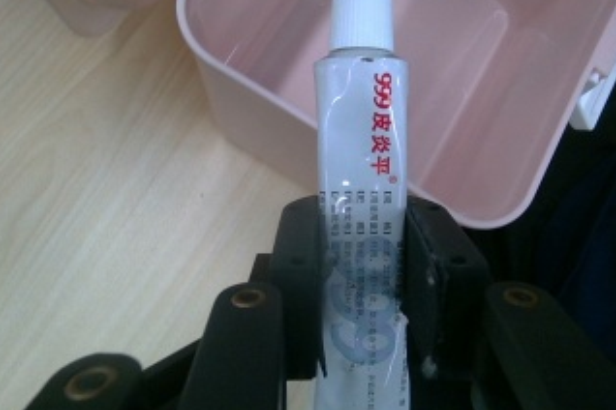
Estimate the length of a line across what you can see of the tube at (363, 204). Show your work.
Physical size ~ 2.0 cm
Edge pixels: (320, 204), (405, 204)
Size in the image = 405 - 320 = 85 px
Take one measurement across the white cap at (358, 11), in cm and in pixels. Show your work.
Physical size ~ 1.4 cm
Edge pixels: (332, 11), (392, 11)
Size in the image = 392 - 332 = 60 px
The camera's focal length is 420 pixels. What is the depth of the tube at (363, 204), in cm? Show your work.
Distance from the camera = focal length * physical size / size in the image = 420 * 2.0 / 85 = 9.9 cm
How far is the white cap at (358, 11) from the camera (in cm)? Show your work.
Distance from the camera = focal length * physical size / size in the image = 420 * 1.4 / 60 = 9.8 cm
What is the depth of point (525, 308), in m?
0.068
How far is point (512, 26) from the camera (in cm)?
31.9
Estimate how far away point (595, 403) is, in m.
0.051
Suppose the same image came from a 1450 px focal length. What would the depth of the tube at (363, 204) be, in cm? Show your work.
Distance from the camera = focal length * physical size / size in the image = 1450 * 2.0 / 85 = 34.1 cm
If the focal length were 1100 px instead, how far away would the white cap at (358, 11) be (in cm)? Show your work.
Distance from the camera = focal length * physical size / size in the image = 1100 * 1.4 / 60 = 25.7 cm
